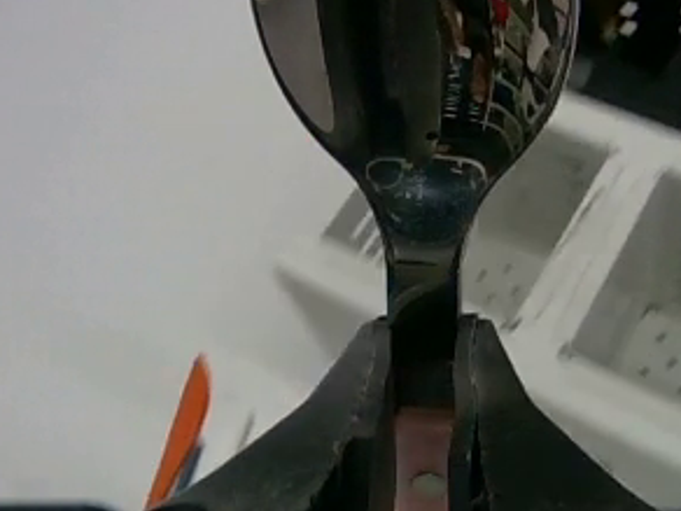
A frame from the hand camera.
**please estimate depth for point (523, 141)
Answer in millimeters.**
130

**Point (204, 414) is how far from the camera (millimeters)?**
444

**Which is farther from the spot the photo was taken from, point (430, 430) or point (10, 416)?**
point (10, 416)

**Looking at this photo, what's the depth of point (399, 386) (millimeters)?**
141

